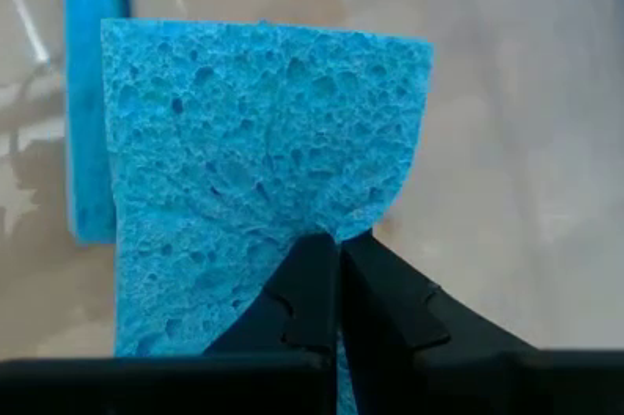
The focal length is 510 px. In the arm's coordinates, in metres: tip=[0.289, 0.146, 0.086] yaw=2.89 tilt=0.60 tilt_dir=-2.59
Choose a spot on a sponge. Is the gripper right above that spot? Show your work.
Sponge: pixel (253, 173)
Spot straight below the gripper: (203, 219)
Gap right in the picture ≈ -0.018 m, after correcting for the viewing angle (in raw pixels, the point is right of the landing spot)
Gap up in the picture ≈ 0.014 m
Picture right, in the arm's axes = (cos(yaw), sin(yaw)) = (cos(2.89), sin(2.89)) = (-0.969, 0.249)
Picture up, in the arm's axes = (-sin(yaw), cos(yaw)) = (-0.249, -0.969)
Move = gap right × picture right + gap up × picture up = -0.018 × (-0.969, 0.249) + 0.014 × (-0.249, -0.969) = (0.014, -0.018) m
Goal = tip + move = (0.289, 0.146) + (0.014, -0.018) = (0.303, 0.128) m
Length of the move = √(0.014² + (-0.018)²) = 0.023 m
Lined up (within 0.02 m)? 0.023 ≥ 0.02, so no
